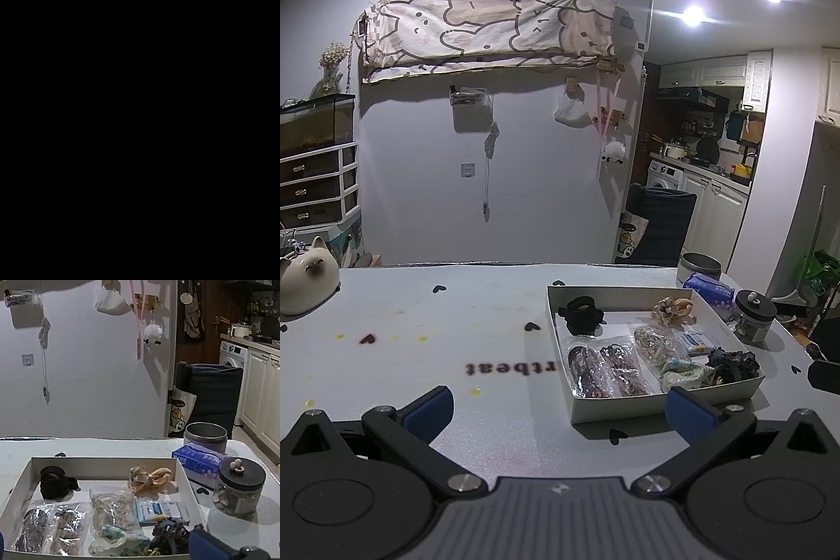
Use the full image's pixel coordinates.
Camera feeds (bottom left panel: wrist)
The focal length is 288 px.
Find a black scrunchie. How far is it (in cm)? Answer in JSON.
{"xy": [56, 481], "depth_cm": 56.9}
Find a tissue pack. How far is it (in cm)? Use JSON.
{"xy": [199, 461], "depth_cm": 59.3}
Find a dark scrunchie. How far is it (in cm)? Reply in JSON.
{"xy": [170, 532], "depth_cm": 40.3}
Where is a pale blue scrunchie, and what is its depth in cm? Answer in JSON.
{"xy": [116, 540], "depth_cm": 41.7}
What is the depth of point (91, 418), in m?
1.442
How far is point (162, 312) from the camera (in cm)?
117.0
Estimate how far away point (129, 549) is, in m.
0.402
